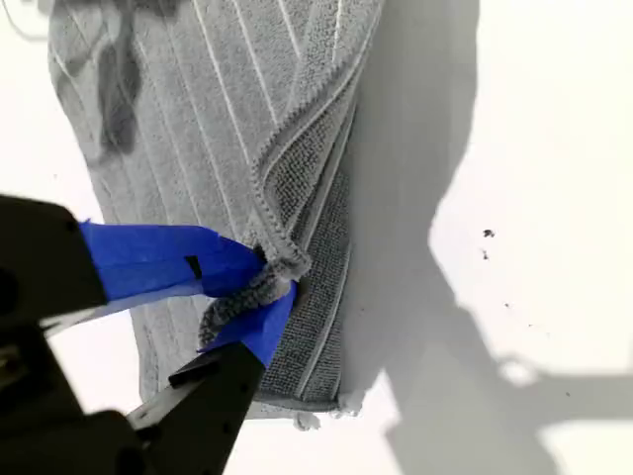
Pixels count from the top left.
Is the surface at (399,202) further away from the camera than the surface at (63,194)?
No
Checking: how far is the surface at (566,142) from my camera right now? [centimeters] Roughly is fine. Don't use digits.
Fifteen centimetres
Is it the case that the surface at (61,122) is closer to the camera than the surface at (465,216)?
No
Determine whether the surface at (82,375) or the surface at (330,319) is closer to the camera.
The surface at (330,319)
What's the as-the-crow-flies distance from the surface at (465,216) to the surface at (82,375)? [centimeters] Roughly is fine. Don't use digits.
Thirty-two centimetres
